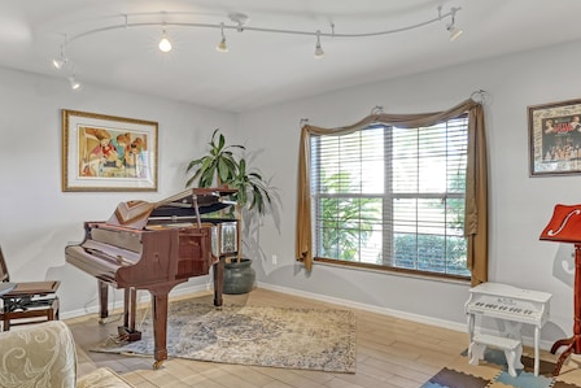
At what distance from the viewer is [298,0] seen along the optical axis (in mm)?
2572

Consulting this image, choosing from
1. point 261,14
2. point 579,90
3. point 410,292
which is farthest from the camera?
point 410,292

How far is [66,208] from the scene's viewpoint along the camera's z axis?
416cm

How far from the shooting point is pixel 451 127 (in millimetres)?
3985

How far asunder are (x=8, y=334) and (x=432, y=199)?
3.65 meters

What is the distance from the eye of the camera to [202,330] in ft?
12.5

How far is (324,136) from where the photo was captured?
4.96m

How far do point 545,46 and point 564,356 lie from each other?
2430mm

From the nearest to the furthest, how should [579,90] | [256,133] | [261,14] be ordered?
[261,14] → [579,90] → [256,133]

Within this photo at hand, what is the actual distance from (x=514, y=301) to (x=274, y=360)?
6.27 ft

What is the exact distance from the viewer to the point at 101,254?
3365 millimetres

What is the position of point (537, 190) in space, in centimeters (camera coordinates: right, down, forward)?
(207, -3, 352)

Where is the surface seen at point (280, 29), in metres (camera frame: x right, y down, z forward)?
(-0.08, -1.21, 2.99)

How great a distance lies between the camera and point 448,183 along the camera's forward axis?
4.03 meters

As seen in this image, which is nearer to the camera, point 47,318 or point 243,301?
point 47,318

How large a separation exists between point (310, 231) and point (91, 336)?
262cm

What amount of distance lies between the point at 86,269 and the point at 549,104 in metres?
4.06

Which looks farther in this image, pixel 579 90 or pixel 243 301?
pixel 243 301

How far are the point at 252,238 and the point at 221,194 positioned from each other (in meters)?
2.35

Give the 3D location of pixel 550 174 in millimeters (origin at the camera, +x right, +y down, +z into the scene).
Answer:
(2138, -160, 3450)

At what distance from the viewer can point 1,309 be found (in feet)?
11.0

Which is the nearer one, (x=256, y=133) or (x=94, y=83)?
(x=94, y=83)

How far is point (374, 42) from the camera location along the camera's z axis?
3.30 metres
